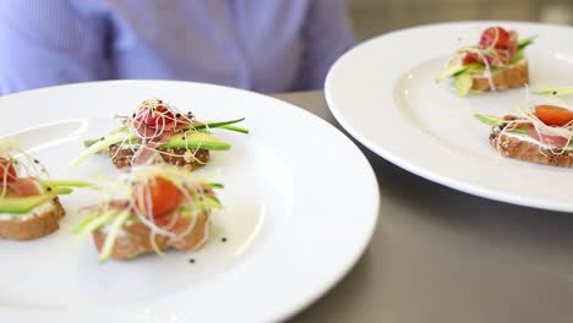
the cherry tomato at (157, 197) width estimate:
0.9in
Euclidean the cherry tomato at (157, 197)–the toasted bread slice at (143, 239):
0.9in
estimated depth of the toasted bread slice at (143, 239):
19.6in
